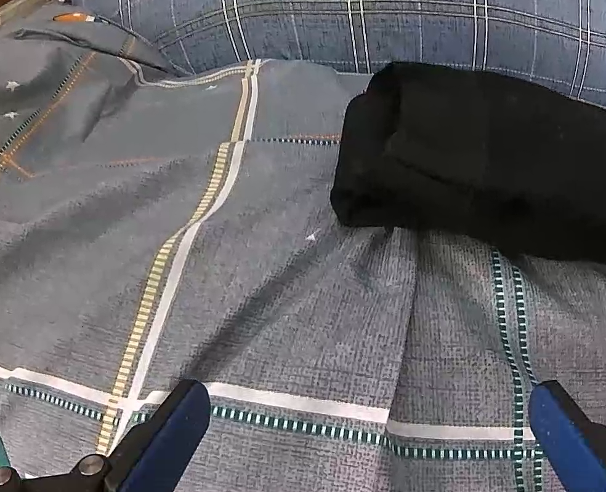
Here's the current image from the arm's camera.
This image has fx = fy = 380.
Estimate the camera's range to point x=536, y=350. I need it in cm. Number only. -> 16.3
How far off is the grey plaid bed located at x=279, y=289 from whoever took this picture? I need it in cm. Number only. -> 19.7
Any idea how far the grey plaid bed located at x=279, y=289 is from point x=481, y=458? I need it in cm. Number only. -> 13.0
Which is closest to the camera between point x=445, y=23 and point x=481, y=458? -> point x=481, y=458
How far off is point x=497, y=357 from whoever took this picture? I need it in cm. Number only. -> 16.4
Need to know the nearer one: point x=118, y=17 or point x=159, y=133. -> point x=159, y=133
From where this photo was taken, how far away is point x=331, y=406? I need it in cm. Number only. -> 15.4
